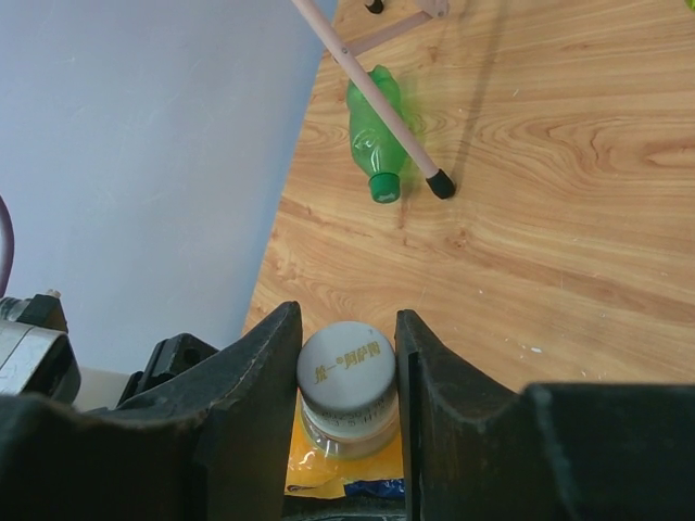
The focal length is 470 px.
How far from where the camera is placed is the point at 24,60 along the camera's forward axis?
23.34 inches

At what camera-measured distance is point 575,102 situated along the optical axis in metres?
0.34

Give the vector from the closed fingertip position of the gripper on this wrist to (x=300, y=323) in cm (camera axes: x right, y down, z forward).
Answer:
(-1.5, 0.3, -0.3)

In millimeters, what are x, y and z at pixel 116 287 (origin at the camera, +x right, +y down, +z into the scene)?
(-339, 39, 698)

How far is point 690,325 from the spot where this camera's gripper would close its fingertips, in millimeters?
221

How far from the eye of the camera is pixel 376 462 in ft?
0.49

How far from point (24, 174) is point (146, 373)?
560 mm

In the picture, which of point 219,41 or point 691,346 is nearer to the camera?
point 691,346

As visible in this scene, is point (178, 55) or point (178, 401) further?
point (178, 55)

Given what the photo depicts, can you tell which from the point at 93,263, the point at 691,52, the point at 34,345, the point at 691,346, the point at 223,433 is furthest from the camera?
the point at 93,263

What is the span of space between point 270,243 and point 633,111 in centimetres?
55.7

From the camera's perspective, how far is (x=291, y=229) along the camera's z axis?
70.2cm

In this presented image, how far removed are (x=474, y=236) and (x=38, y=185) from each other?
1.871 feet

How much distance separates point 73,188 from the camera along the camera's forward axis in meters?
0.65

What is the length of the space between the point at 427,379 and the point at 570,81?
34.8 cm

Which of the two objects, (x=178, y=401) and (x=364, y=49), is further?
(x=364, y=49)

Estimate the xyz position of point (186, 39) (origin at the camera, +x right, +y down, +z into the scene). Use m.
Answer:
(-0.231, -0.317, 0.673)

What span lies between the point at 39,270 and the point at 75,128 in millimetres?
199

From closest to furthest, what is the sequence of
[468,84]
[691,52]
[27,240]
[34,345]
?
1. [34,345]
2. [691,52]
3. [468,84]
4. [27,240]

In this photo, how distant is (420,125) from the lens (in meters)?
0.49

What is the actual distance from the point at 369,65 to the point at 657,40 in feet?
1.23

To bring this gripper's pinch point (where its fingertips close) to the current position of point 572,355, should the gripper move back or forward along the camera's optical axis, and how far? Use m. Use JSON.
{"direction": "forward", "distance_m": 0.157}

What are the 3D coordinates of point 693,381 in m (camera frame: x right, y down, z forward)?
(0.191, 0.067, 0.247)

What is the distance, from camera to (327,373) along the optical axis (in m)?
0.13

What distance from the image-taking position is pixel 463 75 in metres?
0.46

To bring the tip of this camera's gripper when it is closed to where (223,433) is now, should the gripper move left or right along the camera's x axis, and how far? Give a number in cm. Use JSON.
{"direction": "left", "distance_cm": 2.0}

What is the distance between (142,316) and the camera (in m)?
0.72
